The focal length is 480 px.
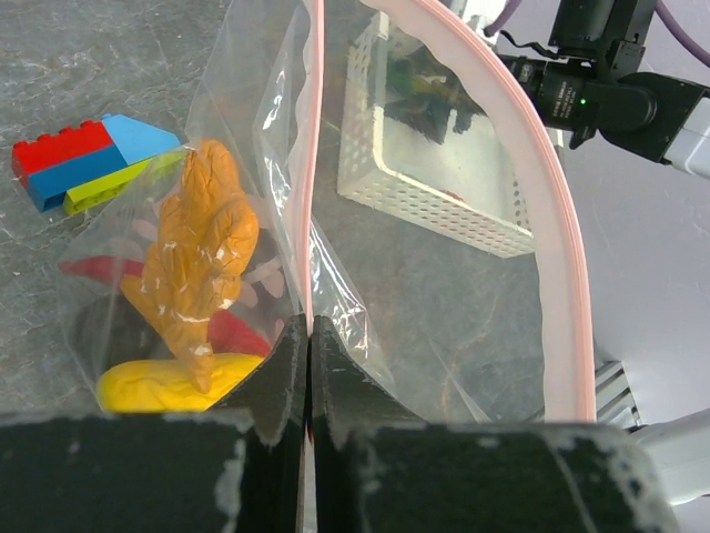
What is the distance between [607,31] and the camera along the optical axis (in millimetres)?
407

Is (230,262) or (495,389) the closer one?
(230,262)

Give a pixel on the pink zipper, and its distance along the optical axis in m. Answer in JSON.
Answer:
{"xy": [549, 244], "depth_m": 0.154}

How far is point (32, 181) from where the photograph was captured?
302 millimetres

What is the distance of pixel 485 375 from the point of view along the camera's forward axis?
0.574 metres

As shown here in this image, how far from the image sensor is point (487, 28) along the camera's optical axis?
0.383 m

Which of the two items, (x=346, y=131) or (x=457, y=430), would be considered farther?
(x=346, y=131)

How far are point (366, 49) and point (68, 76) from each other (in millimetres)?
305

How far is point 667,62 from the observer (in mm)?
639

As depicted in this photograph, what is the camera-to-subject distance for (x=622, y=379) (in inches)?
29.77

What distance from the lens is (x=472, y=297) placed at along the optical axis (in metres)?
0.591

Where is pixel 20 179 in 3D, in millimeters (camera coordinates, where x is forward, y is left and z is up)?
(318, 236, 61)

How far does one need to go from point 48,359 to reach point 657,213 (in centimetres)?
73.2

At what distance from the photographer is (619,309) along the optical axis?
741 mm

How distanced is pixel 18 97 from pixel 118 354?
8.46 inches

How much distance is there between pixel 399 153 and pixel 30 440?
1.773 feet

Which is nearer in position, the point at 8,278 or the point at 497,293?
the point at 8,278

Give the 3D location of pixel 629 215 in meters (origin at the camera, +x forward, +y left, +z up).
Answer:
(0.704, -0.385, 0.071)
